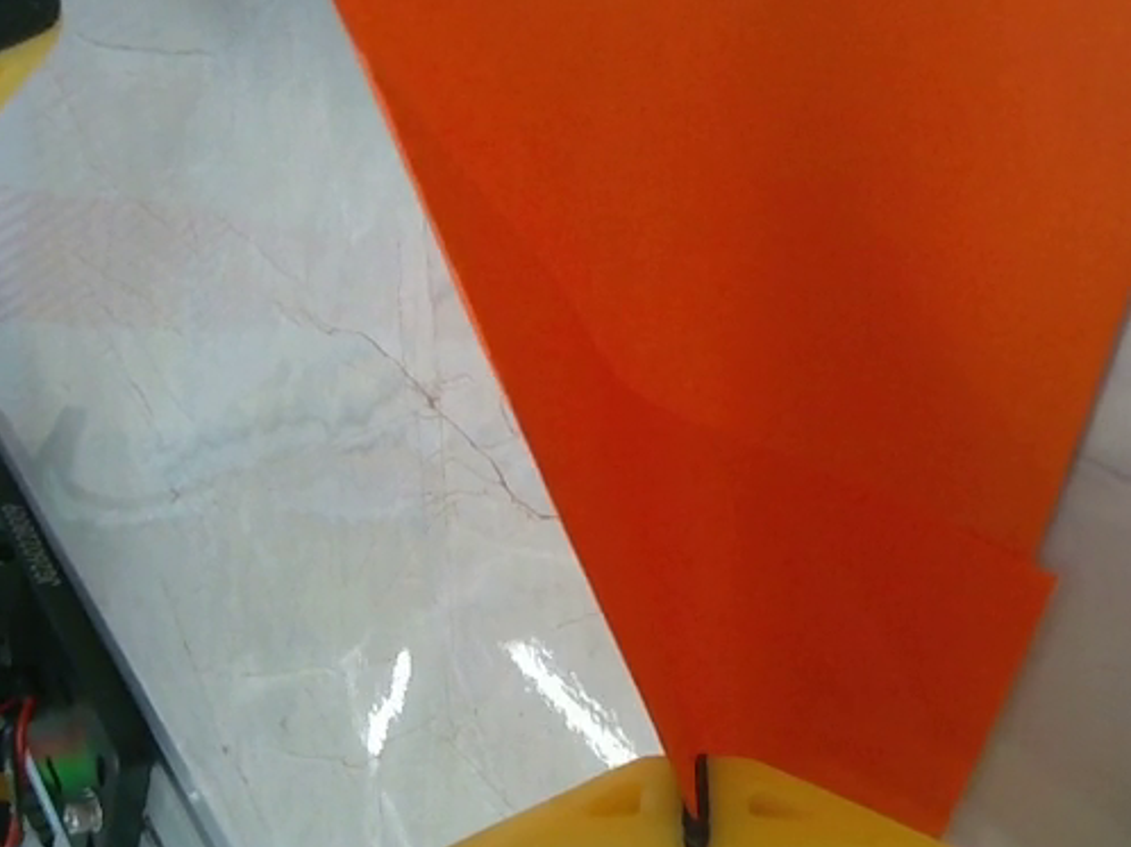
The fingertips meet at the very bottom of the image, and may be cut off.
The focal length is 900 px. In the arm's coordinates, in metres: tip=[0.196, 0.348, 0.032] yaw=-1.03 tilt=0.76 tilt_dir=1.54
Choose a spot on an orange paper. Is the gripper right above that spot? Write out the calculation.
Orange paper: at (793, 200)
Where the gripper would land: (808, 744)
Offset right in the image ≈ 0.000 m
Offset up in the image ≈ 0.066 m
Image right, in the arm's axes = (cos(yaw), sin(yaw)) = (cos(-1.03), sin(-1.03)) = (0.515, -0.857)
Image up, in the arm's axes = (-sin(yaw), cos(yaw)) = (0.857, 0.515)
Move = offset right · image right + offset up · image up = 0.000 · (0.515, -0.857) + 0.066 · (0.857, 0.515) = (0.057, 0.034) m
Target = tip + move = (0.196, 0.348) + (0.057, 0.034) = (0.253, 0.382) m
Length of the move = √(0.057² + 0.034²) = 0.066 m
Lined up (within 0.02 m)? 0.066 ≥ 0.02, so no
